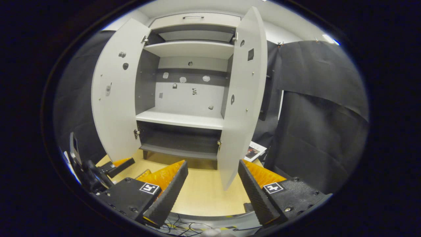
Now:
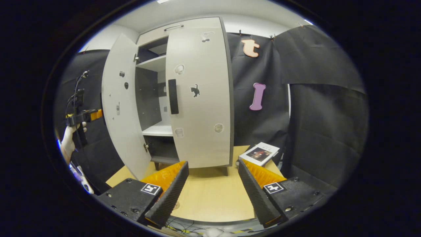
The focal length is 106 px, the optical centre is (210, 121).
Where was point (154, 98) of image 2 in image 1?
[151, 83]
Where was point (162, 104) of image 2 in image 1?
[159, 90]
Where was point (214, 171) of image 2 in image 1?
[204, 163]
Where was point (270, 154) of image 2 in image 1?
[258, 153]
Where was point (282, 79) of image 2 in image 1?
[278, 84]
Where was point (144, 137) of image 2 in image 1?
[137, 122]
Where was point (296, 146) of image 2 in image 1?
[281, 149]
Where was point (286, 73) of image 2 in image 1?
[284, 80]
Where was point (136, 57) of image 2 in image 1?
[145, 39]
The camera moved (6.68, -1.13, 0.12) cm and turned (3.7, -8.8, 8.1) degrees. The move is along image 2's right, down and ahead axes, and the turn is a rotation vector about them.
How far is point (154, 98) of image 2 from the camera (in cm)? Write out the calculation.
Match in image 1: (151, 83)
Lens distortion: too large to triangulate
Estimated depth ~ 64.3 cm
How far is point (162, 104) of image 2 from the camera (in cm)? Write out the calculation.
Match in image 1: (159, 90)
Lens distortion: too large to triangulate
Estimated depth ~ 72.0 cm
